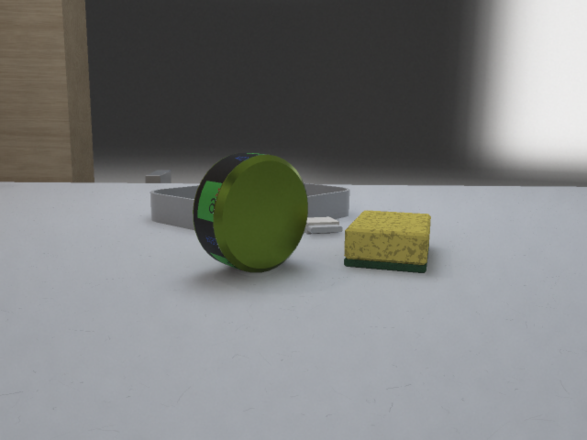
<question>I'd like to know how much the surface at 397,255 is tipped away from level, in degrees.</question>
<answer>90</answer>
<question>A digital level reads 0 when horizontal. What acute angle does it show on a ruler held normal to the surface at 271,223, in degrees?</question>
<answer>0</answer>
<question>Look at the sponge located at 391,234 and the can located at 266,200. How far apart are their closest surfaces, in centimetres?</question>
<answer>3</answer>
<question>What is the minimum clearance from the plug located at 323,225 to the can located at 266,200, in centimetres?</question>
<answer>9</answer>
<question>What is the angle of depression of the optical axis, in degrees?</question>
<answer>10</answer>
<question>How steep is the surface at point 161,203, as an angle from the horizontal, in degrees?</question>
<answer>90</answer>
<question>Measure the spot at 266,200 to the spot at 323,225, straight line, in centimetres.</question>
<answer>16</answer>
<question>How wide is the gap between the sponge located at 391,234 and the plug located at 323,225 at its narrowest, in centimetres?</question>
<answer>3</answer>
